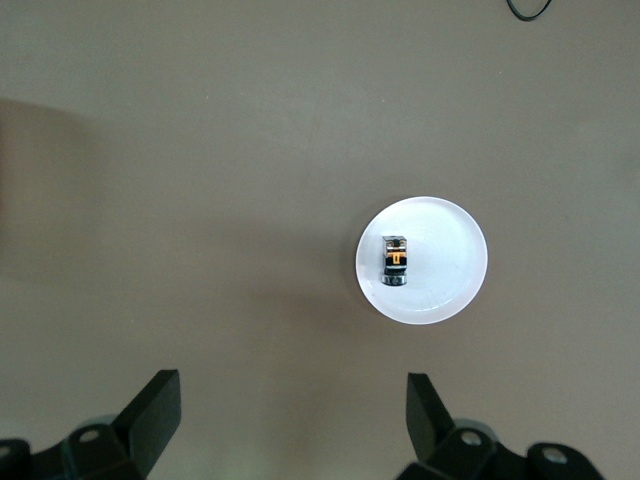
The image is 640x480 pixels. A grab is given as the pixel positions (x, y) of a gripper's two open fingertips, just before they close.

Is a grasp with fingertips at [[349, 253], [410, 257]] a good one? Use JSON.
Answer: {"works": true}

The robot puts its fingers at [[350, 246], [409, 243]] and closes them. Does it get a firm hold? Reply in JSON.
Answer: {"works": true}

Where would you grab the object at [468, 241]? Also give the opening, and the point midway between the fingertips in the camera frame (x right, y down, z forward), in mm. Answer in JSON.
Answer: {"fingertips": [[356, 235], [409, 267]], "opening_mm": 89, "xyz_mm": [87, 14, 555]}

